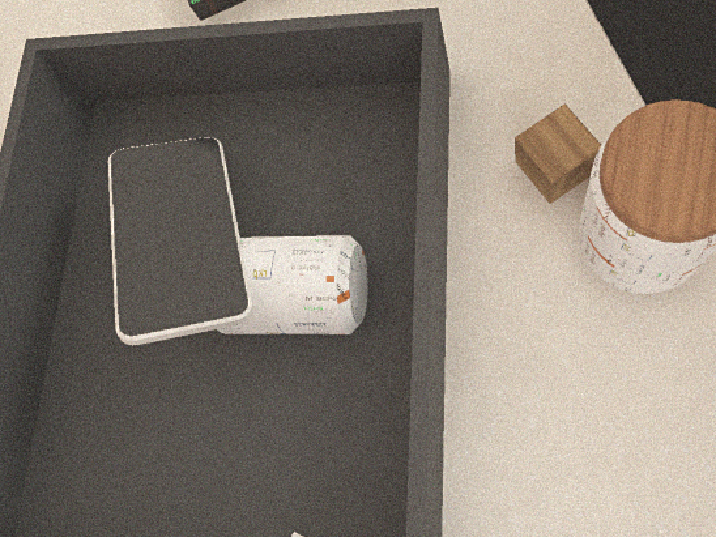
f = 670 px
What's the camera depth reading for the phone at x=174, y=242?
roughly 16.7 in
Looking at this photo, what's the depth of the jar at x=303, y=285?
roughly 16.0 in
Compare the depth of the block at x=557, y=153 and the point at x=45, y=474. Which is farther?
the point at x=45, y=474
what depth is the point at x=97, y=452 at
roughly 18.7 in
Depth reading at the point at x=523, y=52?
roughly 19.2 in
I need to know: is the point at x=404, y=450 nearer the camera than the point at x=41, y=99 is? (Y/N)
Y
